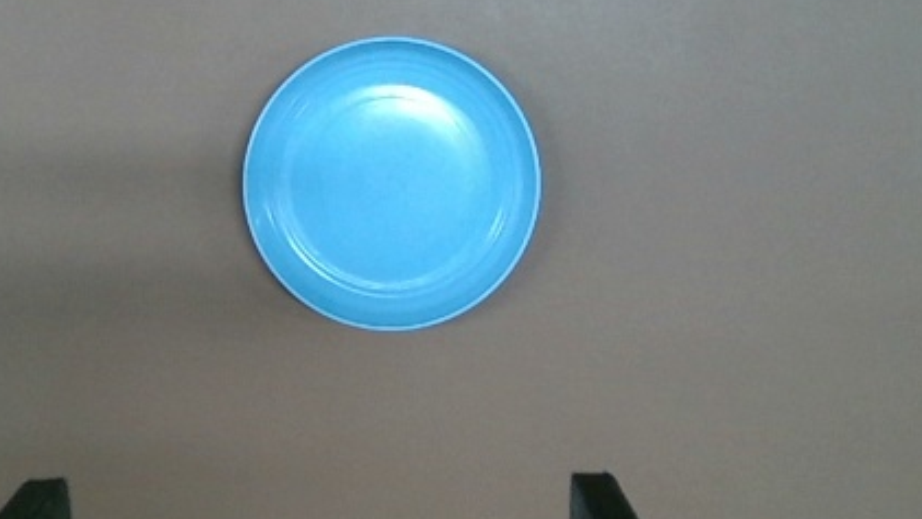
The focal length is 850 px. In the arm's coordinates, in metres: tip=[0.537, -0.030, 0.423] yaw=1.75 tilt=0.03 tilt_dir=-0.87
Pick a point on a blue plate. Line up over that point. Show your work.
Blue plate: at (395, 182)
Going straight down, the gripper lands at: (374, 185)
Gap right in the image: about 0.014 m
Gap up in the image: about 0.001 m
Image right, in the arm's axes = (cos(yaw), sin(yaw)) = (cos(1.75), sin(1.75)) = (-0.178, 0.984)
Image up, in the arm's axes = (-sin(yaw), cos(yaw)) = (-0.984, -0.178)
Move = gap right * image right + gap up * image up = 0.014 * (-0.178, 0.984) + 0.001 * (-0.984, -0.178) = (-0.003, 0.014) m
Target = tip + move = (0.537, -0.030) + (-0.003, 0.014) = (0.534, -0.016) m
Length of the move = sqrt((-0.003)^2 + 0.014^2) = 0.014 m
Lined up before the move (within 0.02 m)? 0.014 < 0.02, so yes
